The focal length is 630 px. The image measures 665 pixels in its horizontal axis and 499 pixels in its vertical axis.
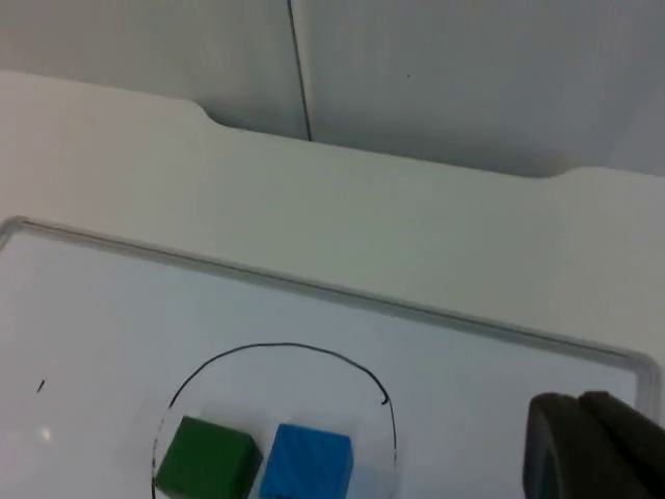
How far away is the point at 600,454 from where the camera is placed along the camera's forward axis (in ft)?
0.31

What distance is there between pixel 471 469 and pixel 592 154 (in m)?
0.34

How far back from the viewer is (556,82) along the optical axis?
0.56m

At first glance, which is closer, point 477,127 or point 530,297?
point 530,297

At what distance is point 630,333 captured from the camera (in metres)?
0.51

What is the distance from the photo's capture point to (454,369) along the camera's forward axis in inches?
19.67

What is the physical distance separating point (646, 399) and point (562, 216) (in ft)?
0.60

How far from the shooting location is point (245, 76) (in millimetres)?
669

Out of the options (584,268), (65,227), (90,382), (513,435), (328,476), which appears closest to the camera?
(328,476)

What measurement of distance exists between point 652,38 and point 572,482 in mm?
504

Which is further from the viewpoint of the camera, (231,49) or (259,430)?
(231,49)

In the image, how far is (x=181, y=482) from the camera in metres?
0.41

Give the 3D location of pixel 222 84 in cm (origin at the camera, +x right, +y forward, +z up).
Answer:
(-11.7, 68.9, 19.8)

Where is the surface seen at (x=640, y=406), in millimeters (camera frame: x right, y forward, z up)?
(228, 472, -103)

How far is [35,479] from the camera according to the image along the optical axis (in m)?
0.47

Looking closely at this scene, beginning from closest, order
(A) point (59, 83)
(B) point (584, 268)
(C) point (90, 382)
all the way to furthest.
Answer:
1. (C) point (90, 382)
2. (B) point (584, 268)
3. (A) point (59, 83)

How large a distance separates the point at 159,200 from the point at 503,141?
1.145ft

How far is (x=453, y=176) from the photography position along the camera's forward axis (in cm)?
62.3

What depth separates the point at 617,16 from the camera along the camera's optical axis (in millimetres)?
485

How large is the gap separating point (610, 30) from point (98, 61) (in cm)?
51.8

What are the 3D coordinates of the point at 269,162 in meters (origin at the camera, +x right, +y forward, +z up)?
(-0.063, 0.651, 0.108)

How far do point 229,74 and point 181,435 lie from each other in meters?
0.40

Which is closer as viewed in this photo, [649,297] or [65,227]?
[649,297]
